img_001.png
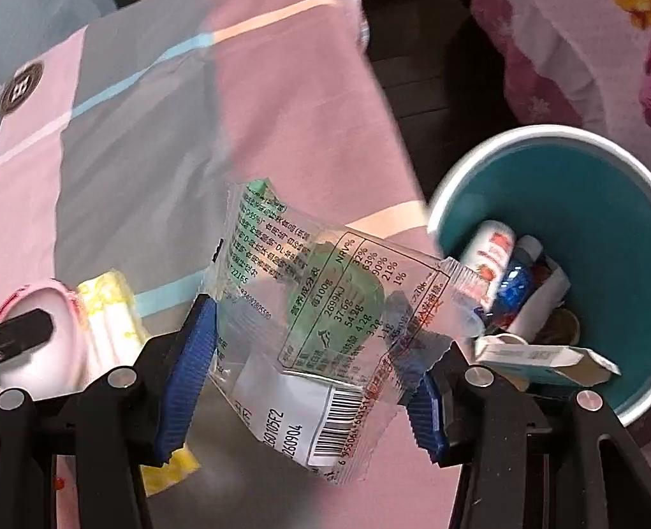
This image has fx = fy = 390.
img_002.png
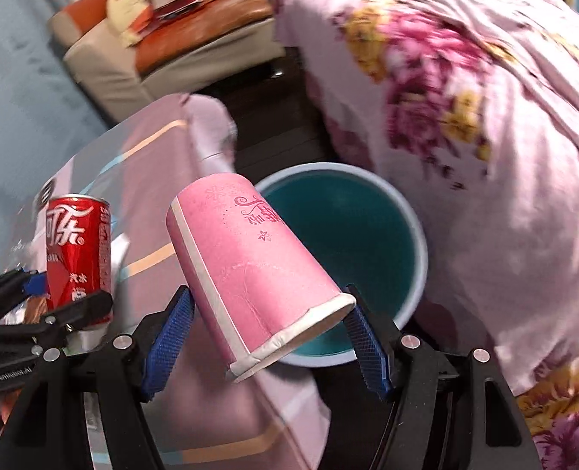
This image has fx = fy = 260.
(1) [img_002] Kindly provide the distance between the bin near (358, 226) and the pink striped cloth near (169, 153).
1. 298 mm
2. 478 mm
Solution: 1
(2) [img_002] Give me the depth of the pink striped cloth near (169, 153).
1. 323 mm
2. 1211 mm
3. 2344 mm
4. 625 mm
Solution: 1
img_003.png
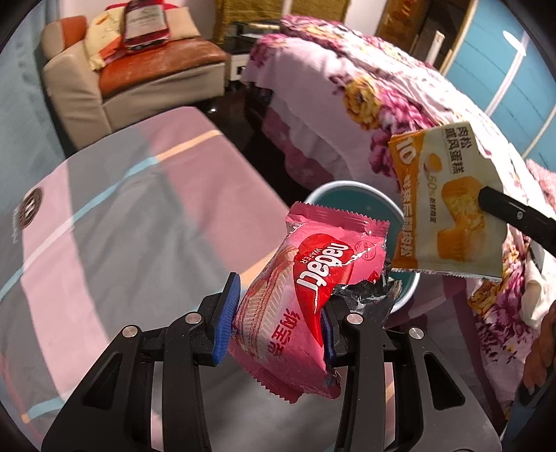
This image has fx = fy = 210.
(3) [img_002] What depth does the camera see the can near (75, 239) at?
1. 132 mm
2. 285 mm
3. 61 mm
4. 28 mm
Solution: 1
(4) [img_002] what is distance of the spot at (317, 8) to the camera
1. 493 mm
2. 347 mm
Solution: 2
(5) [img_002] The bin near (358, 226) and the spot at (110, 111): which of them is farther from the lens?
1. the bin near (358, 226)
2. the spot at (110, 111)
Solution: 2
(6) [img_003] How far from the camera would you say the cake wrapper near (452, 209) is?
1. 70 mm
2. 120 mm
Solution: 2
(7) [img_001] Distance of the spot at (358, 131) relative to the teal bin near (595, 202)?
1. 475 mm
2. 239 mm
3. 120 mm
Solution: 2
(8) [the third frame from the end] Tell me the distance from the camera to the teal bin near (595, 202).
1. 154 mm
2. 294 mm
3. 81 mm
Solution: 2
